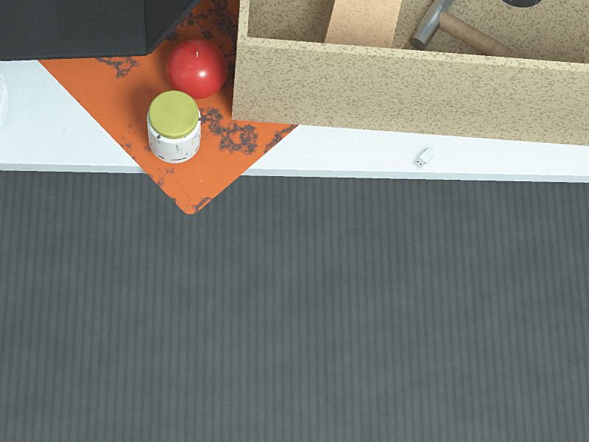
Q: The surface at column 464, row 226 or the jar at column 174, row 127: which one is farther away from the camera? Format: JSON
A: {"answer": "surface at column 464, row 226"}
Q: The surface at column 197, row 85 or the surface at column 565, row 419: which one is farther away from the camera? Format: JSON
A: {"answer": "surface at column 565, row 419"}
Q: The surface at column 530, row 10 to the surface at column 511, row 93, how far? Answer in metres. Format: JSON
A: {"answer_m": 0.26}
